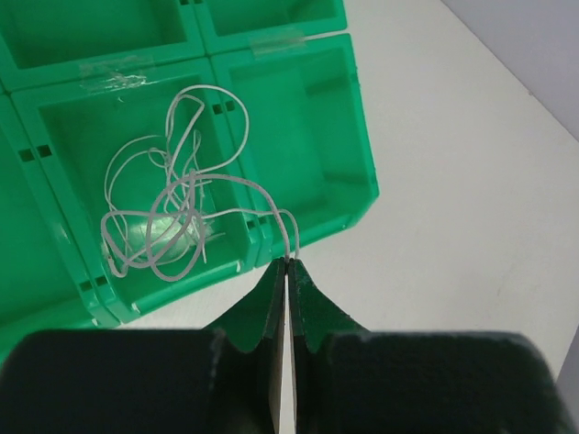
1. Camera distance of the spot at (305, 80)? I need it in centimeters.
Approximately 35.2 centimeters
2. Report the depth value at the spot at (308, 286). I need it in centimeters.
Approximately 10.7 centimeters
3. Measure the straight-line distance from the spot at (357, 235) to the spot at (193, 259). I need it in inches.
Approximately 7.9 inches
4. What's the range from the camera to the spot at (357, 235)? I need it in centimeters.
Approximately 42.5 centimeters
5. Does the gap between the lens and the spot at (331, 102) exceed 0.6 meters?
No
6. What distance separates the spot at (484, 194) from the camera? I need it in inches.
Approximately 20.3 inches
